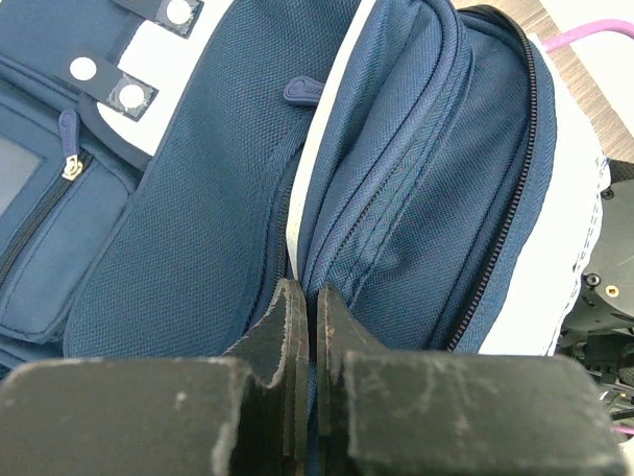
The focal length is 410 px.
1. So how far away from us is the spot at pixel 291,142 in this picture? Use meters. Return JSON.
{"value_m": 0.235}
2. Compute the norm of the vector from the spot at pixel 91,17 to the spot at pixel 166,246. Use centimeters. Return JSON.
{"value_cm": 16.0}
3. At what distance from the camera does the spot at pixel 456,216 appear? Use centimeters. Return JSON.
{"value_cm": 14.7}
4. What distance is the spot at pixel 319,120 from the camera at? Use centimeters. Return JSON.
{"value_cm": 15.1}
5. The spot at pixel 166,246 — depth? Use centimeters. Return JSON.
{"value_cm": 28.5}
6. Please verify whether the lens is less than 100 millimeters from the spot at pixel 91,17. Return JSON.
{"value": false}
